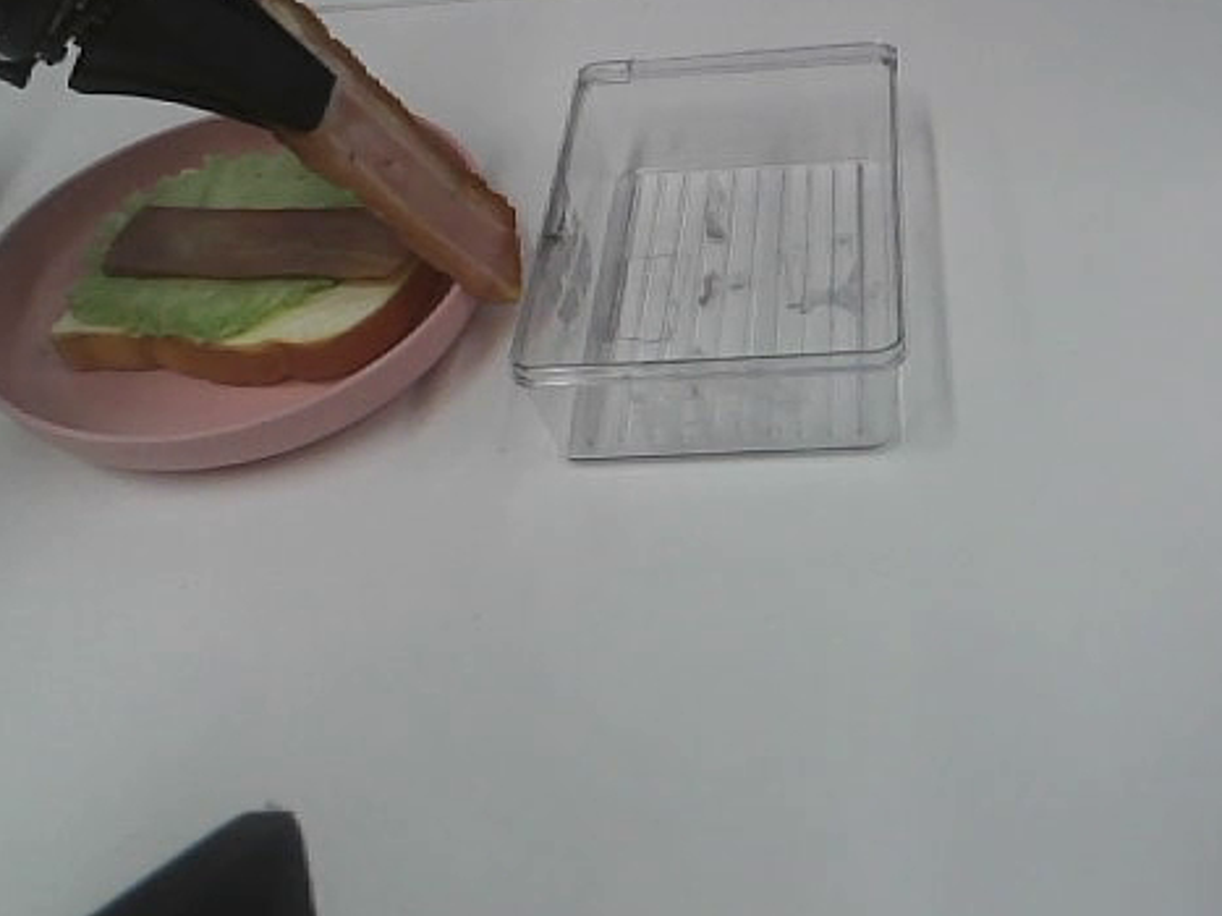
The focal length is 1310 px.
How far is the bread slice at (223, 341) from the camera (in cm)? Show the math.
Actual size ~ 14.0 cm
Edges: (68, 364), (428, 313)
Size in pixels = sqrt((428 - 68)**2 + (364 - 313)**2) = 364 px
Depth = focal length * actual size / size in pixels = 1310 * 14.0 / 364 = 50.4 cm
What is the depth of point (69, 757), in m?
0.407
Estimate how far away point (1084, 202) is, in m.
0.530
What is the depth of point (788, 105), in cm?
55.9
